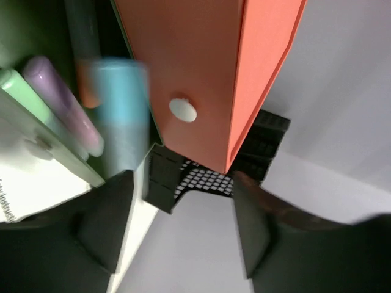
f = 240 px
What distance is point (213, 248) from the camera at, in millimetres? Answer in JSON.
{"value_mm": 787}
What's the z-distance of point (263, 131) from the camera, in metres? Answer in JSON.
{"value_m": 0.673}
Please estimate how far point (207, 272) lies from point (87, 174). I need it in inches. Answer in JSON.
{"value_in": 27.4}
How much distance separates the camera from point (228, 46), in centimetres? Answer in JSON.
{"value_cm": 11.3}
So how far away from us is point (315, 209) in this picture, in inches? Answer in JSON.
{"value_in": 30.7}
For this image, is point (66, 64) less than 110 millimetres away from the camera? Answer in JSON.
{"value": false}
